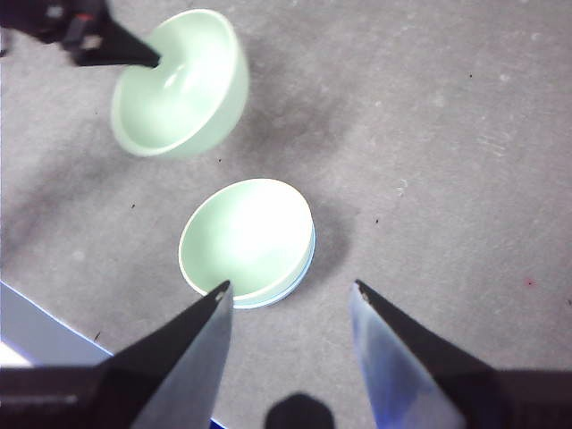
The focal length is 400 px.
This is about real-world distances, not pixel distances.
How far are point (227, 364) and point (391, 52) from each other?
1.480ft

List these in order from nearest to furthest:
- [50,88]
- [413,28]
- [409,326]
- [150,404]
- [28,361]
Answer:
[150,404]
[409,326]
[28,361]
[413,28]
[50,88]

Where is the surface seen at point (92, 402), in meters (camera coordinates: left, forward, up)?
(0.026, 0.052, -0.024)

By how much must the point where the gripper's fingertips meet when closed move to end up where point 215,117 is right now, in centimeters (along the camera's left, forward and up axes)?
(6.9, 22.8, 11.2)

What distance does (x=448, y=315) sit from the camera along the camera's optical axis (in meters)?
0.39

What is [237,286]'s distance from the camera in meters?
0.41

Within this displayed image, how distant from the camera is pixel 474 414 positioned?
0.06 meters

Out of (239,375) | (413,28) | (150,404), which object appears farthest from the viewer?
(413,28)

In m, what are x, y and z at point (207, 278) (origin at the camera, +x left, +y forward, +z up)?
(0.086, 0.404, -0.065)

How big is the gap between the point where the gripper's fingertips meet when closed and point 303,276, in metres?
0.30

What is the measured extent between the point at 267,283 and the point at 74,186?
1.023ft

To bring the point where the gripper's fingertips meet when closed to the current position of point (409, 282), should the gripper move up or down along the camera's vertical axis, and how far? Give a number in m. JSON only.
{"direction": "down", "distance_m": 0.046}

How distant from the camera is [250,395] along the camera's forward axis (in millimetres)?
390

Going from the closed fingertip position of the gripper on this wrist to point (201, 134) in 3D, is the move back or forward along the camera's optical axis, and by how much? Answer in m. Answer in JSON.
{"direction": "forward", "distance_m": 0.232}

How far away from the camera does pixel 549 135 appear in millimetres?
463

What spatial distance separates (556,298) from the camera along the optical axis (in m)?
0.39

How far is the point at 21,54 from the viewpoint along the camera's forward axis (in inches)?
27.14

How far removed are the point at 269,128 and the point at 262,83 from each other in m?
0.08

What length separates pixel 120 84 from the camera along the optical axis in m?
0.42

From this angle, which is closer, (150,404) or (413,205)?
(150,404)

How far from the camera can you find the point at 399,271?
421 mm

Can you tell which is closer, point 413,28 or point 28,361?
point 28,361

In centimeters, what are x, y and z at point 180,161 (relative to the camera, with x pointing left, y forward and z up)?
(14.9, 53.1, 6.8)

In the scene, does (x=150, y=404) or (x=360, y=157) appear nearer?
(x=150, y=404)

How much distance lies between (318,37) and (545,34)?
302 millimetres

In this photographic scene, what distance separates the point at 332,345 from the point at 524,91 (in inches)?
15.04

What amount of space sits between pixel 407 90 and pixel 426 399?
501mm
